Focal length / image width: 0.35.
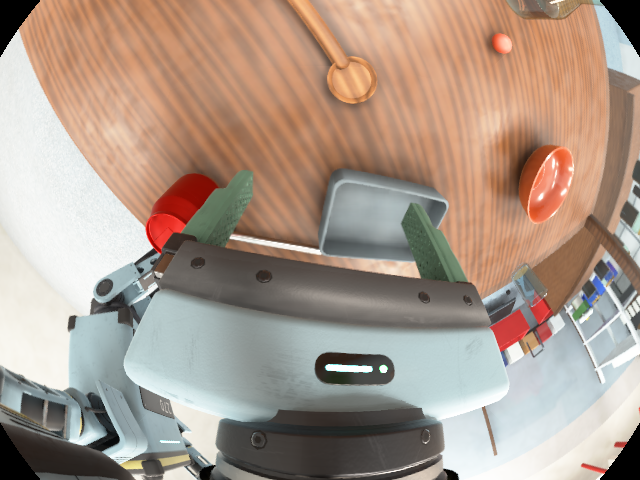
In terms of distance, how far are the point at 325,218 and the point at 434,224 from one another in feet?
0.35

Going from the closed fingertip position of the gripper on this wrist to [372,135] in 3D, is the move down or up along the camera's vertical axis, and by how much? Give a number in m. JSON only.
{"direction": "up", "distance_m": 0.055}

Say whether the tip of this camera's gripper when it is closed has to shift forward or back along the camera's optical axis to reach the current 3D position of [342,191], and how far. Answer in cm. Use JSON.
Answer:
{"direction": "forward", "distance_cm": 4.2}

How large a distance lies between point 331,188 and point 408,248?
0.397 ft

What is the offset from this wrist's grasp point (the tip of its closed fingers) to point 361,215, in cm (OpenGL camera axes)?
(3.1, -0.6, -5.9)

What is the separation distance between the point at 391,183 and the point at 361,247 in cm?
7.5

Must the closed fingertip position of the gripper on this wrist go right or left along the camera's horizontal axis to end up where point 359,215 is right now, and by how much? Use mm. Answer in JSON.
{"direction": "right", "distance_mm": 29}

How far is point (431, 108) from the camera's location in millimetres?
147

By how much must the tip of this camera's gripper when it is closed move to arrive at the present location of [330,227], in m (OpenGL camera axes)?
(0.002, -0.017, -0.066)

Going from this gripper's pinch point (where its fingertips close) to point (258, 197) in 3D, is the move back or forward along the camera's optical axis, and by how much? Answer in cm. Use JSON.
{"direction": "forward", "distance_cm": 4.3}

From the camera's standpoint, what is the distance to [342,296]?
0.06 m

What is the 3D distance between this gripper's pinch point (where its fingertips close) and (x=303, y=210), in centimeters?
6.0

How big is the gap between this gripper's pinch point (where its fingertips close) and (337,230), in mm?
72

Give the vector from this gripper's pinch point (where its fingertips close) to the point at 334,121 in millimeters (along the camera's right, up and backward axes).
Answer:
(3, 62, -5)

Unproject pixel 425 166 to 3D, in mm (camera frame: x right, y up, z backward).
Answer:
(97, 68, -181)

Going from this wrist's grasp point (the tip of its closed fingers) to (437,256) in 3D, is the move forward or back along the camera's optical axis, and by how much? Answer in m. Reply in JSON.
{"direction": "back", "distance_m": 0.043}

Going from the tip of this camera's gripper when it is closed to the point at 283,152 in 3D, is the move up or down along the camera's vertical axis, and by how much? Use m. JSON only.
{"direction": "up", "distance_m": 0.041}

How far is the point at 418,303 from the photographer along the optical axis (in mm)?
63

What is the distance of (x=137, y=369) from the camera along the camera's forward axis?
31 mm

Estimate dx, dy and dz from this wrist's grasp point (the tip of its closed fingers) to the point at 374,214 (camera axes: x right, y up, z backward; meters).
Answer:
(0.044, -0.005, -0.059)
